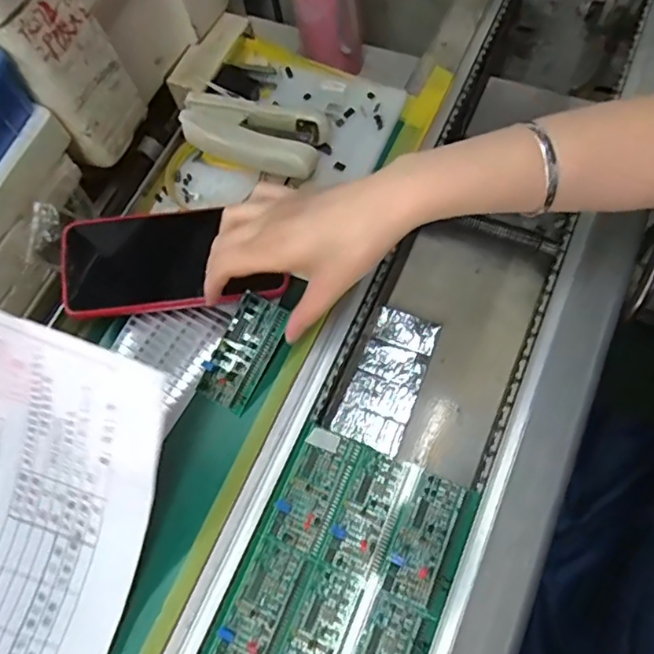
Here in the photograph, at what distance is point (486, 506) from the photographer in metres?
0.371

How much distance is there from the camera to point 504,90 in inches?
25.12

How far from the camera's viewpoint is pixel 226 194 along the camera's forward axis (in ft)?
1.587

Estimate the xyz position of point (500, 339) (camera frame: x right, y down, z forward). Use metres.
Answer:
(0.164, 0.012, 0.535)

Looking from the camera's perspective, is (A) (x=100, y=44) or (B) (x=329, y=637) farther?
(A) (x=100, y=44)

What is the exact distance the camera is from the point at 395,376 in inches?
20.32

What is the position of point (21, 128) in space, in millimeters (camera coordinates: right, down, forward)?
(-253, -164, 468)

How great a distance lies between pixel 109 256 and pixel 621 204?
54.9cm

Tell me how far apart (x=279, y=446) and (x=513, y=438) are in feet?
0.530

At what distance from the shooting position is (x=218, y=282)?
0.361 m

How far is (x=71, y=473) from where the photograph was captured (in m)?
0.350

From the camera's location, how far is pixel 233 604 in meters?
0.363

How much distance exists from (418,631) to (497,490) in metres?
0.101

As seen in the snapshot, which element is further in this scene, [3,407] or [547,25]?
[547,25]

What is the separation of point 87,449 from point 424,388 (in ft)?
0.946

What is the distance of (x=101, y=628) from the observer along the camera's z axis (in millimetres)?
350

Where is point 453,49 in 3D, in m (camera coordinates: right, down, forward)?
(0.115, -0.252, 0.513)

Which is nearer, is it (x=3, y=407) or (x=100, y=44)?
(x=3, y=407)

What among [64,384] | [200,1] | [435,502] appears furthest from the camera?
[200,1]

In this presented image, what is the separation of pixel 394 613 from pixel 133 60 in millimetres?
517

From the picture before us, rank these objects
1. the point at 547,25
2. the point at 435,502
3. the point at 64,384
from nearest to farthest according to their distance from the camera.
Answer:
the point at 64,384 → the point at 435,502 → the point at 547,25

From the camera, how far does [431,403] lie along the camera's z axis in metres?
0.508

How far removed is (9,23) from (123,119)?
0.133m
